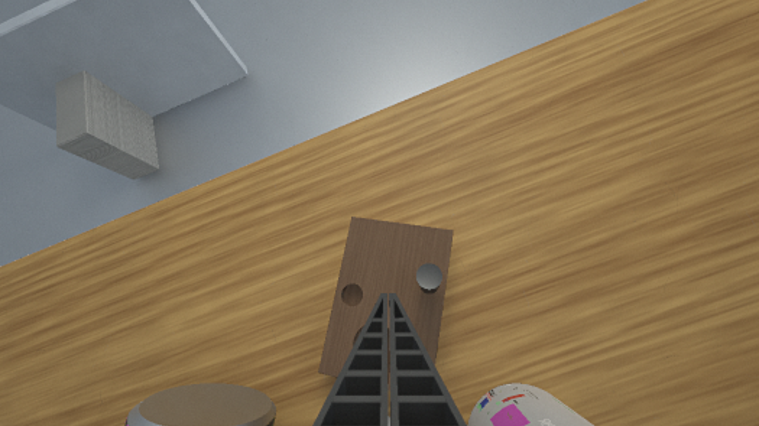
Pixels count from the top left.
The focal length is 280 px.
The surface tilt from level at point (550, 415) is 90°.
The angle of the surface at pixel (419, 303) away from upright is 90°.
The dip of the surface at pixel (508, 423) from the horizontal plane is 90°.
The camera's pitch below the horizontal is 69°.
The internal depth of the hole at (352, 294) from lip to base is 7 mm.
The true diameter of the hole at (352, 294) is 17 mm.
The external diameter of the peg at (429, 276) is 14 mm.
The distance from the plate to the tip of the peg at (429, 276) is 61 mm.
